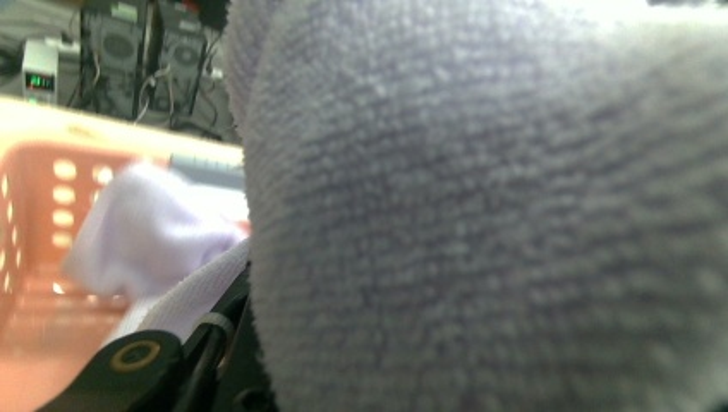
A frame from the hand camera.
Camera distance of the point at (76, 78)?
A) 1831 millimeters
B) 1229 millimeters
B)
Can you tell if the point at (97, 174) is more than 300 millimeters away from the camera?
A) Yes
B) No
B)
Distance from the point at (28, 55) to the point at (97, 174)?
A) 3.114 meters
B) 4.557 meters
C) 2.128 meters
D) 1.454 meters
D)
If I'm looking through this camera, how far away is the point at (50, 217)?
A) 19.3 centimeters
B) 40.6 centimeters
A)
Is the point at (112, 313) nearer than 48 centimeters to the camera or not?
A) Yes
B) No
A)
